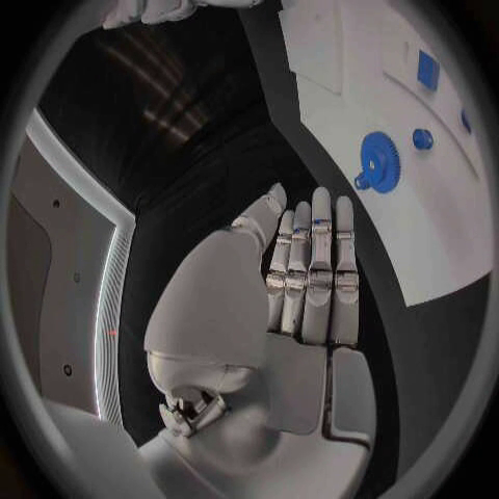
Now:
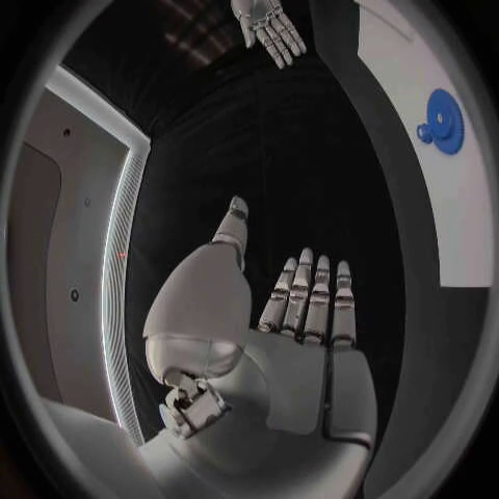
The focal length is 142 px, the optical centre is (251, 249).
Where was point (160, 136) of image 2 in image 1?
[144, 213]
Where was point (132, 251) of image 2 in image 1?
[123, 329]
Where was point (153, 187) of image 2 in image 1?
[140, 266]
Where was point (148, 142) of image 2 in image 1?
[133, 219]
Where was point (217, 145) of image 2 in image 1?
[199, 225]
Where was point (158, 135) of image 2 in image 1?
[142, 212]
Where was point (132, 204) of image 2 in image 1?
[120, 281]
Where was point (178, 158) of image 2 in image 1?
[163, 238]
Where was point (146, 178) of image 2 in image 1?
[133, 255]
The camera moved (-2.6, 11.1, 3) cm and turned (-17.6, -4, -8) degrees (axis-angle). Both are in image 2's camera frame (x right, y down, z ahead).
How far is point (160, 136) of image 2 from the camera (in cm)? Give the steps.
Match in image 1: (144, 213)
Lens distortion: too large to triangulate
Depth ≈ 118.4 cm
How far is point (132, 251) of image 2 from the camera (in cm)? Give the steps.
Match in image 1: (123, 329)
Lens distortion: too large to triangulate
Depth ≈ 103.7 cm
